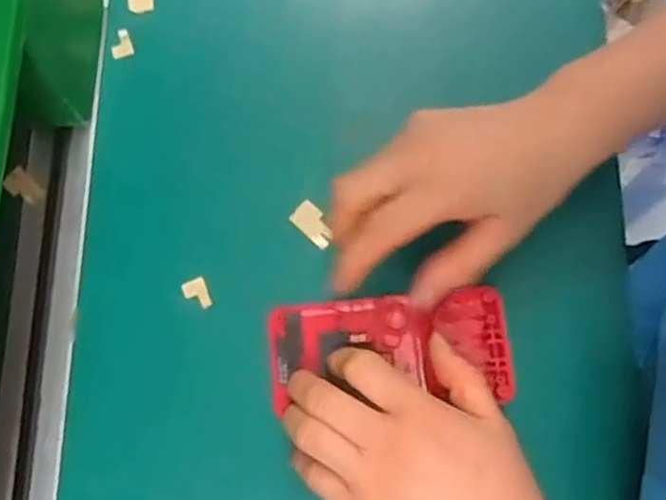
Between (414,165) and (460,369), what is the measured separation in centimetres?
9.9

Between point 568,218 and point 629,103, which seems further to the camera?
point 568,218

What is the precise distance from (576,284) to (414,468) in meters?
0.142

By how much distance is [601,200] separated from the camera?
395 mm

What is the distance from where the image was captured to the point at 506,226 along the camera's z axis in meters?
0.348

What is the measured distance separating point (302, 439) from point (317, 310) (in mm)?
79

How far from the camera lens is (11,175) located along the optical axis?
421mm

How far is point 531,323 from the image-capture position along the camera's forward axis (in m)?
0.386

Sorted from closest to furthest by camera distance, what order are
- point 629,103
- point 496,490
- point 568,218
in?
point 496,490
point 629,103
point 568,218

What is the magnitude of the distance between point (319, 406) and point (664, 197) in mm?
521

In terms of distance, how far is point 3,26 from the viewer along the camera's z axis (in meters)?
0.318

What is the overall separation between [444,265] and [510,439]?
0.284ft

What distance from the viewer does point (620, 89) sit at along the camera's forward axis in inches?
14.01

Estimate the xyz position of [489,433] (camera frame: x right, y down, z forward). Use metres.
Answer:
(0.069, 0.084, 0.329)

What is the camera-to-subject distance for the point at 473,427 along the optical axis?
0.328 m

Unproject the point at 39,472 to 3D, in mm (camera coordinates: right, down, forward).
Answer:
(-159, 120, 366)

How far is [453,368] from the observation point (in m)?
0.347

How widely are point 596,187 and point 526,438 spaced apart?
0.445ft

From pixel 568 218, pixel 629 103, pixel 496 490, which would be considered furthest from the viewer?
pixel 568 218

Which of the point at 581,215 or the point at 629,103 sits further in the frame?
the point at 581,215

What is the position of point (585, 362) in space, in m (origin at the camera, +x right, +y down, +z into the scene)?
(0.130, 0.060, 0.386)

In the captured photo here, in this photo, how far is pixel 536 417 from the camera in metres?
0.372

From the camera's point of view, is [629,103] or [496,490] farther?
[629,103]
